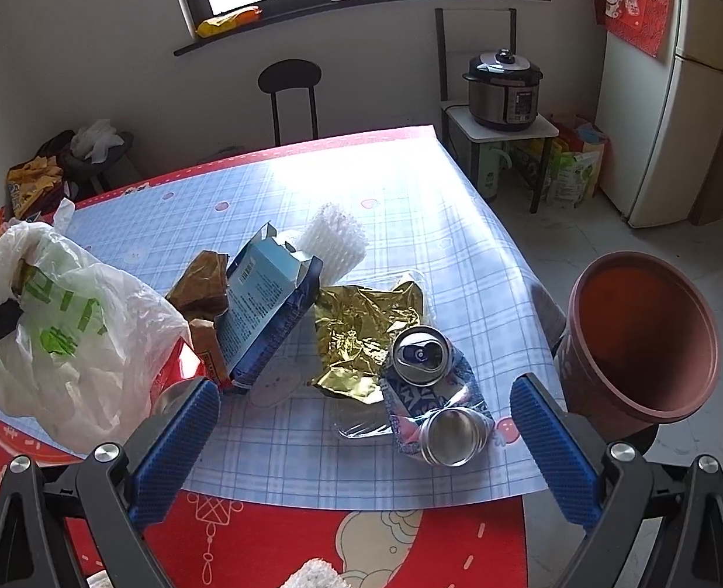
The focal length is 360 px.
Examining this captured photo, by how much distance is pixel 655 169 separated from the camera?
102.6 cm

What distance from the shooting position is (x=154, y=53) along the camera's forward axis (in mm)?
1008

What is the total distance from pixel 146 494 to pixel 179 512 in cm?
31.6

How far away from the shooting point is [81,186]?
3.470ft

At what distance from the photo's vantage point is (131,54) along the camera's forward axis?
97.7cm

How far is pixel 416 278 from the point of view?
1.378 ft

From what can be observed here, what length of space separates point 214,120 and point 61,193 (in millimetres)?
708

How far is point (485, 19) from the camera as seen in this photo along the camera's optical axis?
3.569 feet

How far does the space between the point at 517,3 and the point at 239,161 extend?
1332mm

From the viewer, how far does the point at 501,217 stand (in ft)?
4.833

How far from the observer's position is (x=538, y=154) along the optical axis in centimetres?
131.9

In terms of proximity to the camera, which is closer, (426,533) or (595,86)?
(426,533)

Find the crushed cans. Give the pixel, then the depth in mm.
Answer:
(432,394), 300 mm

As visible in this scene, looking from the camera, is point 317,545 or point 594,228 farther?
point 594,228

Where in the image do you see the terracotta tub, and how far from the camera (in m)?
(643, 336), 0.460 m

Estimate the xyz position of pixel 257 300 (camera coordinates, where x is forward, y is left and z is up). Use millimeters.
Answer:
(366, 109, -7)

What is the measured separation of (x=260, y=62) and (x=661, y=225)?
1.962 meters

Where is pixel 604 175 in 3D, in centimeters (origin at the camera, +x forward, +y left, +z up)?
(139.7, -118.8, 56.2)

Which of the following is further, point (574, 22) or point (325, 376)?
point (574, 22)
